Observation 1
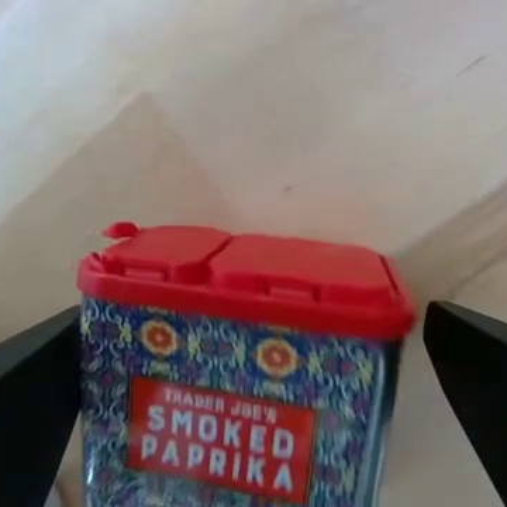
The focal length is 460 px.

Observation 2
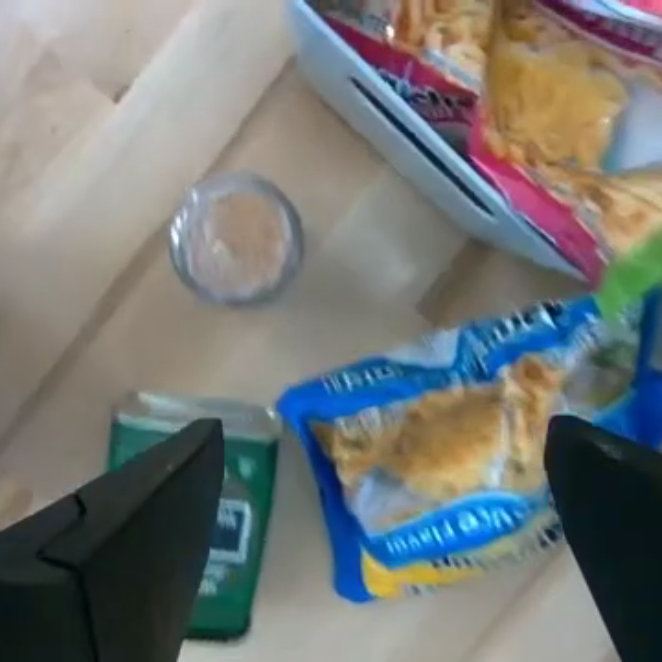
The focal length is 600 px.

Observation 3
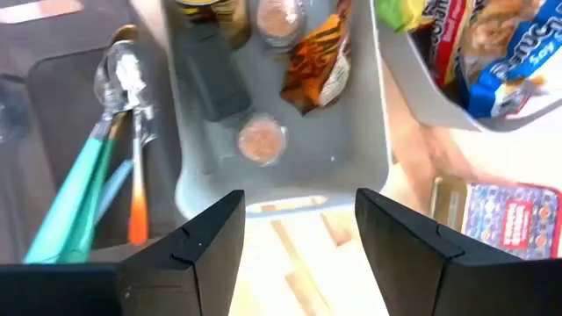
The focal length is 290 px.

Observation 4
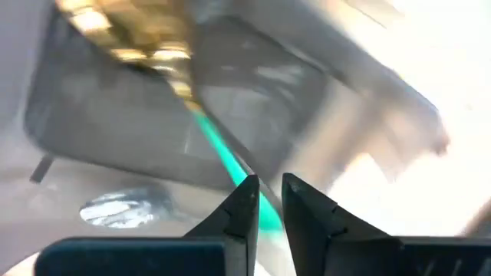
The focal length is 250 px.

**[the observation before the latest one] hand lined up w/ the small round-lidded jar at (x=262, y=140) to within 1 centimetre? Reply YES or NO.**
NO

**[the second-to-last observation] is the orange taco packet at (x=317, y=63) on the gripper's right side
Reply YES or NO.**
YES

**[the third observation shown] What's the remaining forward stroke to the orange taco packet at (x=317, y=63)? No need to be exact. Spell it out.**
Eleven centimetres

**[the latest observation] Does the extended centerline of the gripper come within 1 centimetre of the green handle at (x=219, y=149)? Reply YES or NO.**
NO

